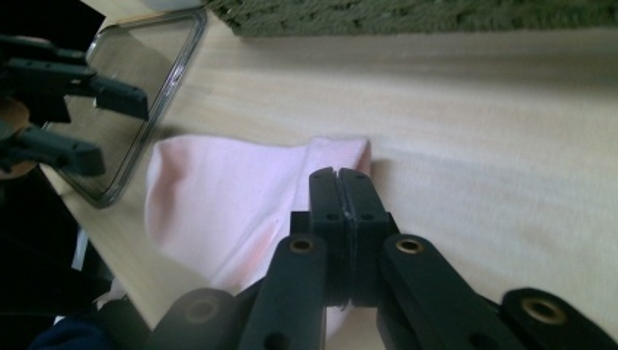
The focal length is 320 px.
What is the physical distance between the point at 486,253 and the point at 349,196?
0.05 metres

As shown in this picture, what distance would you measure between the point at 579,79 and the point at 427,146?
53mm

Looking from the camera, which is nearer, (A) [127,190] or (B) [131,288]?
(B) [131,288]

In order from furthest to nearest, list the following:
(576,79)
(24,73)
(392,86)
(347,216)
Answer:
(24,73)
(392,86)
(576,79)
(347,216)

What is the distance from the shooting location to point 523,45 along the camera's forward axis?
120mm

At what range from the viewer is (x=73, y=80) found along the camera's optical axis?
0.22 metres

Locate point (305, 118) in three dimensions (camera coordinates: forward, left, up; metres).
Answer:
(0.173, 0.001, 0.031)

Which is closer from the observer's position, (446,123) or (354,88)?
(446,123)

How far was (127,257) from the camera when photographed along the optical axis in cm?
22.5

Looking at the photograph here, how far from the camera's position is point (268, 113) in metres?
0.19

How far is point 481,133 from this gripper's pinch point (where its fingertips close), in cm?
6.1

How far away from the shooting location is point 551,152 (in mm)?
104

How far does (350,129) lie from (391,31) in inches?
2.08

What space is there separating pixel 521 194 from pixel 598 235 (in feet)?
0.07

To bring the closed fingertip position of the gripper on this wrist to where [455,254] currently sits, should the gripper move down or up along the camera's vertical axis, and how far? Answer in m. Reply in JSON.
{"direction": "down", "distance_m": 0.019}

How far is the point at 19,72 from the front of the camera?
206 millimetres

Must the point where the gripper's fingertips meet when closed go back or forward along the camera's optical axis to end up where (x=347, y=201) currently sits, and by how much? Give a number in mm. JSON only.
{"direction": "back", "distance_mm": 23}

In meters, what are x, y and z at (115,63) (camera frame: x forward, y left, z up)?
(0.386, 0.236, 0.137)

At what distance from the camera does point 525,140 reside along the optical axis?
4.30 inches

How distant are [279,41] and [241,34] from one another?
0.04m

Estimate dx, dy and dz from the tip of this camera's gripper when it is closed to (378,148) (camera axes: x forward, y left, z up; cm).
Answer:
(2.8, -2.2, 2.0)

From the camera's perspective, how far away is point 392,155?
136 millimetres

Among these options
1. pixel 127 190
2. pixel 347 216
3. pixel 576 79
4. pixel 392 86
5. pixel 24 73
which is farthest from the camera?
pixel 127 190

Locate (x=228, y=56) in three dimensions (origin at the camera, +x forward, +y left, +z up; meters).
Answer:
(0.243, 0.061, 0.091)

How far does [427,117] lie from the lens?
13.3 cm

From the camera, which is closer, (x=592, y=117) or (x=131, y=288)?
(x=592, y=117)

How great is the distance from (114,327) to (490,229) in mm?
351
